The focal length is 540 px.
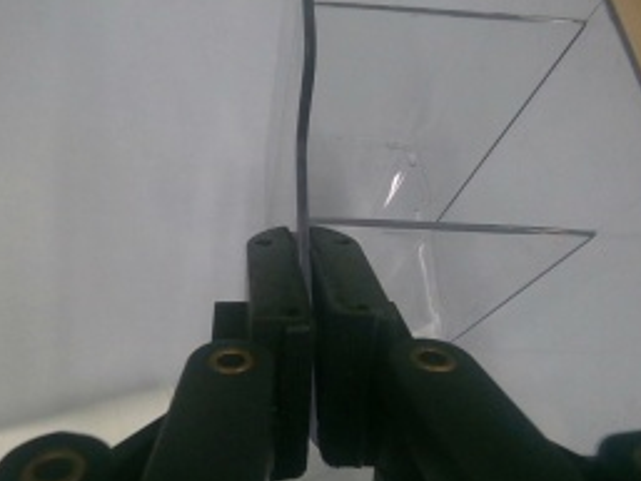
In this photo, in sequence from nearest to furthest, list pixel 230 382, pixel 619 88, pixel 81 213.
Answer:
pixel 230 382, pixel 81 213, pixel 619 88

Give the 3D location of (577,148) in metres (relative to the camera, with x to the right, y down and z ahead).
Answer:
(0.133, -0.049, 0.306)

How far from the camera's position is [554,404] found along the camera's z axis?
9.59 inches

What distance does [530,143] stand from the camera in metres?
0.30

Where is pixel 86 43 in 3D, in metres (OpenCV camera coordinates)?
(-0.105, -0.088, 0.229)

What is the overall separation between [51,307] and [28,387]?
0.094ft

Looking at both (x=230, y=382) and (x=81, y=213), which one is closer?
(x=230, y=382)

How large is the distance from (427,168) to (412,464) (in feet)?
0.70

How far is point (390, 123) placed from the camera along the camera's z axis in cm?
27.0

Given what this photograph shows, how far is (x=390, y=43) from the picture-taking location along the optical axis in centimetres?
29.0

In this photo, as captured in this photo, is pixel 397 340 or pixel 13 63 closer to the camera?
pixel 397 340

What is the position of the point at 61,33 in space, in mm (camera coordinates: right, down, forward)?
(-115, -93, 227)

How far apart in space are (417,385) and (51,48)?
22.5 centimetres

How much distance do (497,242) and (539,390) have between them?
6.6 centimetres

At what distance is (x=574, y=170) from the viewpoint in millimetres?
299

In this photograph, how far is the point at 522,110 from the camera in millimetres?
303

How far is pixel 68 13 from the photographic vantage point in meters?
0.23

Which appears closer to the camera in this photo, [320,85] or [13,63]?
[13,63]

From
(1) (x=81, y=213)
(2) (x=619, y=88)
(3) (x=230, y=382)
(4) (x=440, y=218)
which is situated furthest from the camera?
(2) (x=619, y=88)

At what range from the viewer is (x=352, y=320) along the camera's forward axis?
0.08m

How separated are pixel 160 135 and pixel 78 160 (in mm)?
36

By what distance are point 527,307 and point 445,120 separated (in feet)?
0.32

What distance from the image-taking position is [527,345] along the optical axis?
0.820ft
